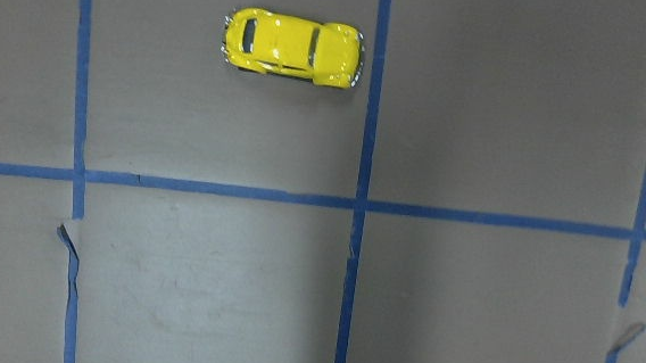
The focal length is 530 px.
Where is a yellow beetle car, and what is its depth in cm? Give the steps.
Position in the image: (265, 41)
Edges: (225, 34), (362, 60)
Apparent size = sqrt((362 - 225)^2 + (60 - 34)^2) = 139 px
Real size: about 10.8 cm
Distance from the camera = focal length * real size / apparent size = 530 * 10.8 / 139 = 41.2 cm
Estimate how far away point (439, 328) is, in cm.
45.5
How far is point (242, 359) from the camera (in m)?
0.457
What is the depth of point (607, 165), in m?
0.438
